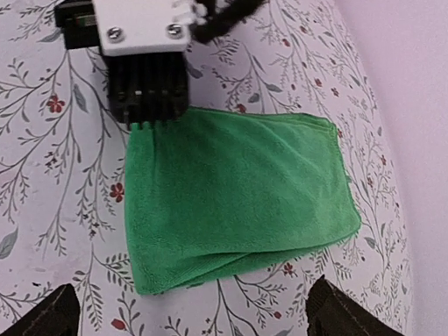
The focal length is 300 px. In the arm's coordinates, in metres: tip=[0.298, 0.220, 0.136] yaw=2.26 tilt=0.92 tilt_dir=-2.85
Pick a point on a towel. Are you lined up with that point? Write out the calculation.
Towel: at (237, 194)
Spot straight below the gripper: (114, 280)
Error right in the picture ≈ 0.106 m
Error up in the picture ≈ 0.073 m
Picture right, in the arm's axes = (cos(yaw), sin(yaw)) = (cos(2.26), sin(2.26)) = (-0.636, 0.772)
Picture up, in the arm's axes = (-sin(yaw), cos(yaw)) = (-0.772, -0.636)
Move = error right · picture right + error up · picture up = 0.106 · (-0.636, 0.772) + 0.073 · (-0.772, -0.636) = (-0.124, 0.035) m
Goal = tip + move = (0.298, 0.220) + (-0.124, 0.035) = (0.174, 0.255) m
Distance to move = √((-0.124)² + 0.035²) = 0.129 m
Lined up (within 0.02 m)? 0.129 ≥ 0.02, so no
